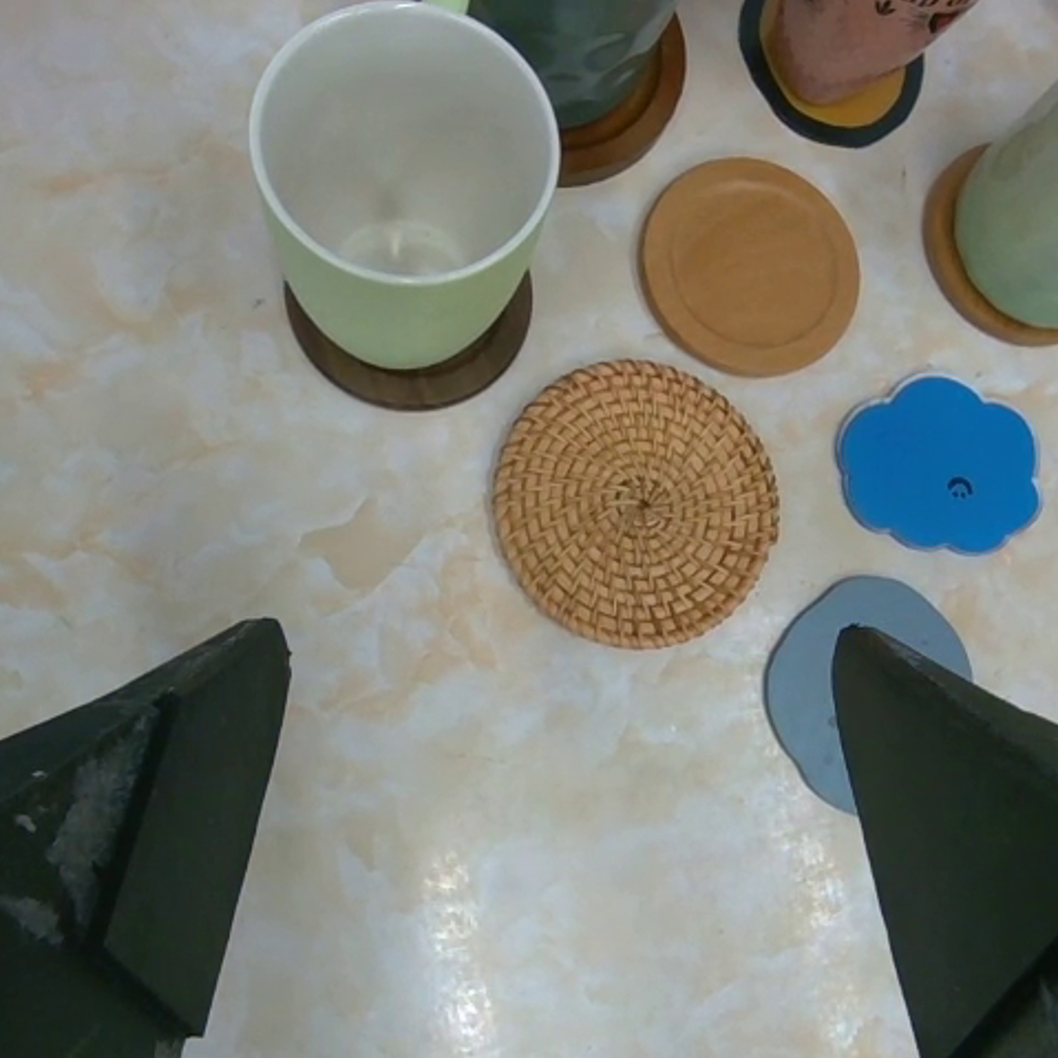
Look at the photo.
Q1. The woven coaster at 637,482 — how wide is it in reality? No need to be exact. Write numbers in words.
A1. Eleven centimetres.

